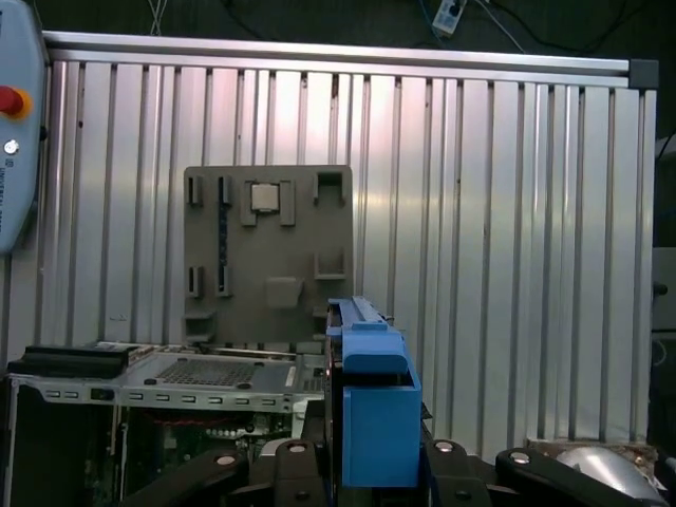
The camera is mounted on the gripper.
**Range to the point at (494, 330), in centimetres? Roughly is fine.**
53 centimetres.

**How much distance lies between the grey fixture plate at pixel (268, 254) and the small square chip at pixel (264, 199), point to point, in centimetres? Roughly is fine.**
7 centimetres.

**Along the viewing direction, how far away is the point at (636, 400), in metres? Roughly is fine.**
0.53 metres.

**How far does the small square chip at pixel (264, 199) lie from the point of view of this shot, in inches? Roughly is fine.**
20 inches.

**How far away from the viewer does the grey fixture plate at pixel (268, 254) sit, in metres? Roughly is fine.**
0.52 metres.

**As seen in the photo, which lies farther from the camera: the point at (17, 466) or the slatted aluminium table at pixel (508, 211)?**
The slatted aluminium table at pixel (508, 211).

